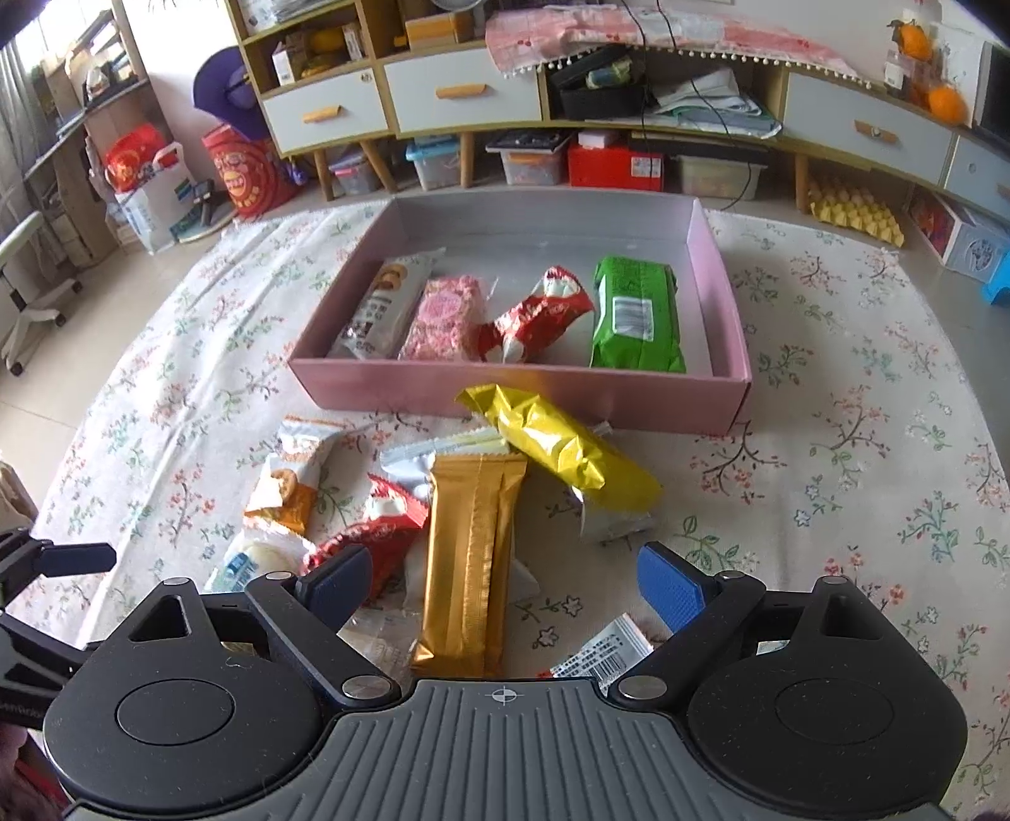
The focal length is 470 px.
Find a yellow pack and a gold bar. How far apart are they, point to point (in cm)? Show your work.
Yellow pack: pixel (561, 442), depth ~ 17.5 cm
Gold bar: pixel (470, 561), depth ~ 18.5 cm
Offset across the image ~ 6.0 cm
Depth offset = 18.5 - 17.5 = 1.0 cm
Straight-line distance = sqrt(offset across the image**2 + depth offset**2) = sqrt(6.0**2 + 1.0**2) = 6.1 cm
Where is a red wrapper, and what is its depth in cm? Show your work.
Location: (542, 312)
Opposite edges: (517, 303), (551, 345)
Size in pixels = sqrt((551 - 517)**2 + (345 - 303)**2) = 54 px
Real size ~ 3.1 cm
Distance from the camera = focal length * real size / size in pixels = 470 * 3.1 / 54 = 27.0 cm
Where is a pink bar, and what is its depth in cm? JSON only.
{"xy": [445, 319], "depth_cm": 27.1}
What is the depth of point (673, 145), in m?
0.863
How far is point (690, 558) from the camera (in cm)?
20.3
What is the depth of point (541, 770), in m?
0.043
